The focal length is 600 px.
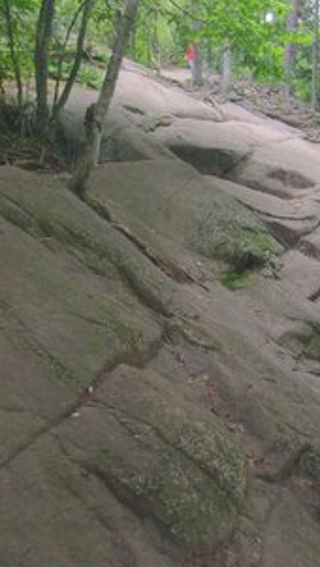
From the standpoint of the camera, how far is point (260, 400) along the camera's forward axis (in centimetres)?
478

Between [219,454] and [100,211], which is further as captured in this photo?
[100,211]

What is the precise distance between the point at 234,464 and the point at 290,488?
1.85ft

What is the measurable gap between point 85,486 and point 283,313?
5.51 metres

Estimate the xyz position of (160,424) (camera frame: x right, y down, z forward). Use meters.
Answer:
(0.01, 0.88, 3.69)

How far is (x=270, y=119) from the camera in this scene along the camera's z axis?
18.7 meters

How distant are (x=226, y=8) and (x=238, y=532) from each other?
8.31 meters

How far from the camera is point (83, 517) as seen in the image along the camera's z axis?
9.52 ft

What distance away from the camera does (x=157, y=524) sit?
3095 mm

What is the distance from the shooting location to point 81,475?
3.10 metres

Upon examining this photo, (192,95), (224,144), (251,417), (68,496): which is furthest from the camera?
(192,95)

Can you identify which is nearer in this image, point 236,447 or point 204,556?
point 204,556

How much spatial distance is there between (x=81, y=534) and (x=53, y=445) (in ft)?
1.78

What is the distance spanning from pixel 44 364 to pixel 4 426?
65 centimetres

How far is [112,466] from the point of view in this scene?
322cm

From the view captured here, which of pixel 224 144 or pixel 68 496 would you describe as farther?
pixel 224 144

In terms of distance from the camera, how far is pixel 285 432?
14.7 ft

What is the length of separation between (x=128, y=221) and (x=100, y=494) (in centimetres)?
463

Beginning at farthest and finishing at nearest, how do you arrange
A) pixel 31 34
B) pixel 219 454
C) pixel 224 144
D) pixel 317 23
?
pixel 317 23 → pixel 224 144 → pixel 31 34 → pixel 219 454

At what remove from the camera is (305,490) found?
410 cm

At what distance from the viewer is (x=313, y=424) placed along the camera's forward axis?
188 inches

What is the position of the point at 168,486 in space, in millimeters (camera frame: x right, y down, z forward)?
(47, 1144, 3285)

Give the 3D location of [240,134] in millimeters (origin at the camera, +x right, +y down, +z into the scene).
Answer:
(1873, -3398, 14197)
